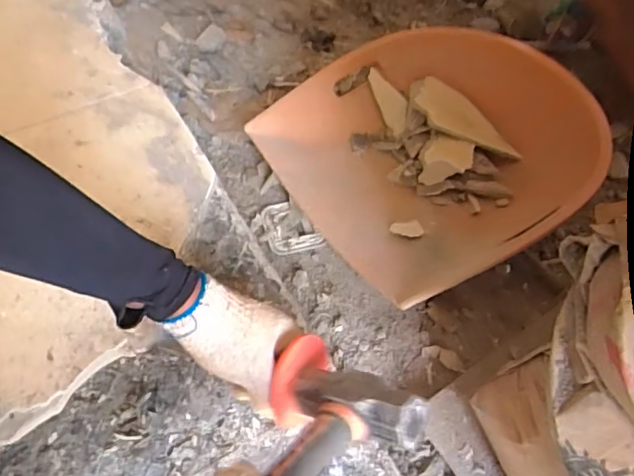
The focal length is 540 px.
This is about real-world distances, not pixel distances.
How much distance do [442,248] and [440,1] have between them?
0.719 m

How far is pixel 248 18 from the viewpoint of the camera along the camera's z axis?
3.472ft

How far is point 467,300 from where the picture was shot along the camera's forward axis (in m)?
0.681

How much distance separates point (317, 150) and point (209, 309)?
1.397ft

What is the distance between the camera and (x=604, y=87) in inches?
40.87

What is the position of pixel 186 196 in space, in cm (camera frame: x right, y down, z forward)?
(-15.5, -5.0, 64.1)

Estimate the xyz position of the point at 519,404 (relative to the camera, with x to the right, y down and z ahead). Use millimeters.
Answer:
(178, 146, 474)

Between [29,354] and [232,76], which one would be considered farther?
[232,76]

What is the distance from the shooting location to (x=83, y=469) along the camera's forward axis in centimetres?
47.3

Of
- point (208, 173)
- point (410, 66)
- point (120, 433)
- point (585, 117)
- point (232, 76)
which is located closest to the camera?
point (120, 433)

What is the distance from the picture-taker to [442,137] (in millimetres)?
815

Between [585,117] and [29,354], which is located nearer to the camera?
[29,354]

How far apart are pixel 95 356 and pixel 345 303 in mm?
292

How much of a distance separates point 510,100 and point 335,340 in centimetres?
47.1

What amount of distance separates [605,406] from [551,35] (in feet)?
2.972

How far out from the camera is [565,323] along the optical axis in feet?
1.200

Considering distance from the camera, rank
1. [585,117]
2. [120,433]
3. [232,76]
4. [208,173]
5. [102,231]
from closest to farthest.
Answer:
[102,231] → [120,433] → [208,173] → [585,117] → [232,76]

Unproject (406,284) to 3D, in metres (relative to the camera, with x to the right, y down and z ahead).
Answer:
(0.103, 0.053, 0.617)

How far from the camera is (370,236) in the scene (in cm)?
69.5

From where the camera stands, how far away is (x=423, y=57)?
842 millimetres

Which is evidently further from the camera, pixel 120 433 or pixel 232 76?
pixel 232 76

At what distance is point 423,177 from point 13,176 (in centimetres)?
56.0

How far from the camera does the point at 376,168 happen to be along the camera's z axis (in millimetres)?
802
